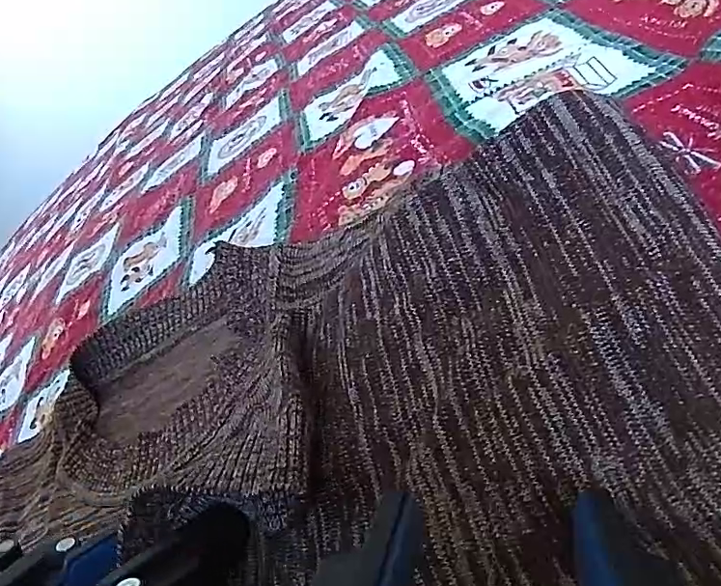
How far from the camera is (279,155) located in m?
0.395

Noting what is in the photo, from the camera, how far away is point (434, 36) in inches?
15.38

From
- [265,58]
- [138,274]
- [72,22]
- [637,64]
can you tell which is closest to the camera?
[637,64]

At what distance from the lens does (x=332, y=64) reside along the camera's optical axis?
48.7 centimetres

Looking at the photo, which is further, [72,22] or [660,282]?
[72,22]

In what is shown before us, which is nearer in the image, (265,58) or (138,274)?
(138,274)

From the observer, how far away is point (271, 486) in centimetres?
15.0

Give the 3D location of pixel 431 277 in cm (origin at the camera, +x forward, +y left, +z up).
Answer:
(17.4, -2.1, 0.5)

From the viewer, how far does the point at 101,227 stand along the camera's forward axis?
58.0 centimetres

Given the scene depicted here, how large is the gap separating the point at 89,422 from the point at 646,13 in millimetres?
364

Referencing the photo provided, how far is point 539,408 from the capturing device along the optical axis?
0.423ft

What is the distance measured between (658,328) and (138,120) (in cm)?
114.8

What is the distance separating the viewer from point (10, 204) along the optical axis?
2.134m

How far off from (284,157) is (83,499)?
241 mm

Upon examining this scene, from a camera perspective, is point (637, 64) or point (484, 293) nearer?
point (484, 293)

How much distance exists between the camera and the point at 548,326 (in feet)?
0.458

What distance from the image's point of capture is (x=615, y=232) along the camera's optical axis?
0.143 meters

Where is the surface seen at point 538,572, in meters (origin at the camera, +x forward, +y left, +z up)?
(0.108, -0.035, -0.058)

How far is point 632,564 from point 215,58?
115.1 centimetres

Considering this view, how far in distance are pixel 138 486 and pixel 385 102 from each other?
0.249 meters

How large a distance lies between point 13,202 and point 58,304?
2.053m

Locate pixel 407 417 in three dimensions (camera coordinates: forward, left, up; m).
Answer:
(0.152, -0.012, -0.032)

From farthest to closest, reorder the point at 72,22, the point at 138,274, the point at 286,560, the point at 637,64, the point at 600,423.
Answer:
the point at 72,22 > the point at 138,274 > the point at 637,64 > the point at 286,560 > the point at 600,423
